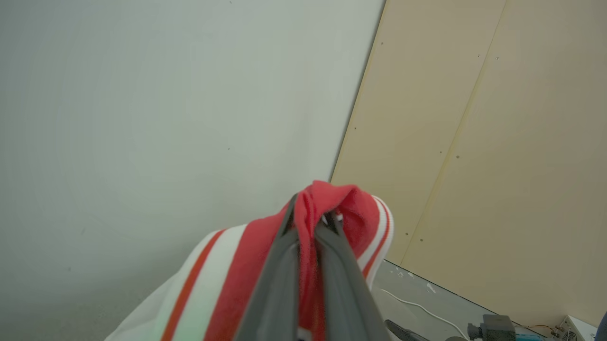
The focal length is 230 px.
Quick one: the spot at pixel (196, 56) nearer the lens than the spot at pixel (88, 145)?
A) Yes
B) No
Answer: B
Which one is more distant from the lens: the spot at pixel (259, 90) or the spot at pixel (41, 76)?
A) the spot at pixel (41, 76)
B) the spot at pixel (259, 90)
Answer: B
Compute the depth difference, the spot at pixel (162, 216) minus the spot at pixel (133, 23).
A) 6.6 cm
B) 35.9 cm
C) 11.6 cm
D) 20.4 cm
Answer: D
Distance of the spot at pixel (41, 76) relative to the spot at pixel (259, 90)?
A) 77.7 cm
B) 50.3 cm
Answer: B
Camera distance of the spot at pixel (274, 18)?
A) 69.4 cm
B) 21.6 cm
C) 124.3 cm
D) 38.7 cm
Answer: A
